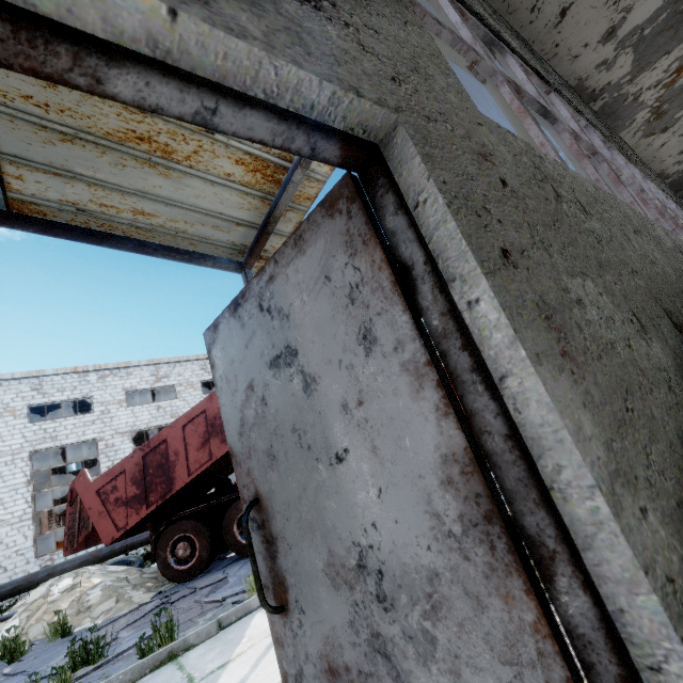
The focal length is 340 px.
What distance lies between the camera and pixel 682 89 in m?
8.70

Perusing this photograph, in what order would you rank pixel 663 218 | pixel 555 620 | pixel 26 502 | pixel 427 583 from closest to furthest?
pixel 555 620 < pixel 427 583 < pixel 663 218 < pixel 26 502

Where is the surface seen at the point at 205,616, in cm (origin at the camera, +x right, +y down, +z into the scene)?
(-198, 399, 496)

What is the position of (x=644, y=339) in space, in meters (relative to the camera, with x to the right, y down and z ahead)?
(1.24, -0.01, 1.40)

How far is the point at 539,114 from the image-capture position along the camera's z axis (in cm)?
344

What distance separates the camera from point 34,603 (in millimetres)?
7711

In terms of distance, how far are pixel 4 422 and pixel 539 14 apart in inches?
1020

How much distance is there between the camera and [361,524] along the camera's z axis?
1.09 meters

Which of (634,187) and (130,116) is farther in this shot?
(634,187)

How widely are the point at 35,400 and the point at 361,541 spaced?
24594 mm

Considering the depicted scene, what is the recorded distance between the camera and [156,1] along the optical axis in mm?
635

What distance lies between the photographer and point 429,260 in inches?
37.4

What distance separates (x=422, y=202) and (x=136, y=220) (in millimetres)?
1914

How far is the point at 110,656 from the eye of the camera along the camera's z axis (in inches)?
178

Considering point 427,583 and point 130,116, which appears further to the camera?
point 130,116

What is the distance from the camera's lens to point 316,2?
1.09 metres

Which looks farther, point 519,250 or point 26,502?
point 26,502

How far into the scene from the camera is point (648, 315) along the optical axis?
1.64m

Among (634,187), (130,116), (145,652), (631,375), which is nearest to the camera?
(631,375)

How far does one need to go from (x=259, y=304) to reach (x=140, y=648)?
5150 millimetres

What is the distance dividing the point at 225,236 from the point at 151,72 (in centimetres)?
172

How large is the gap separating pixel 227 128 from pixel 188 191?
133 centimetres

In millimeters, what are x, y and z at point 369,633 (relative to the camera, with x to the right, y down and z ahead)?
(88, 908, 1062)
